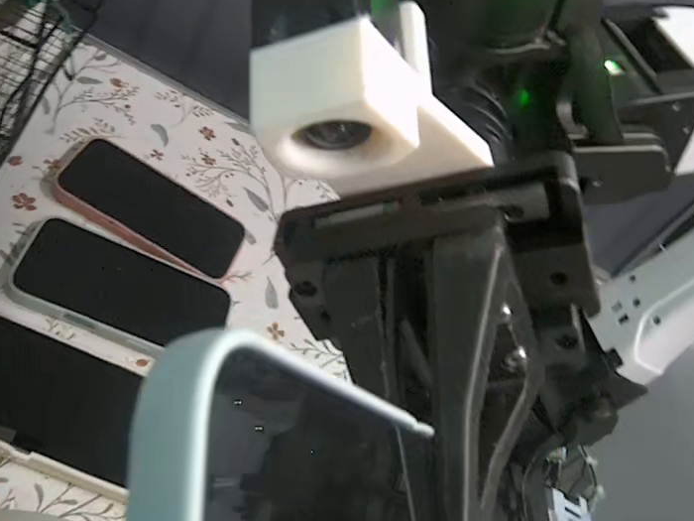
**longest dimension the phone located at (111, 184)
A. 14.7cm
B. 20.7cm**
A

